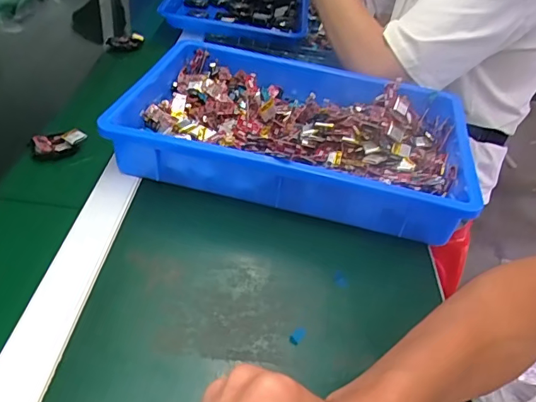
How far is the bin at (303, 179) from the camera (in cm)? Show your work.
Edges: (98, 118), (483, 207)
Physical span: about 46.5 cm
Span in pixels = sqrt((483 - 98)^2 + (207 - 118)^2) = 395 px
Focal length: about 480 px
Distance = focal length * physical span / span in pixels = 480 * 46.5 / 395 = 56.5 cm
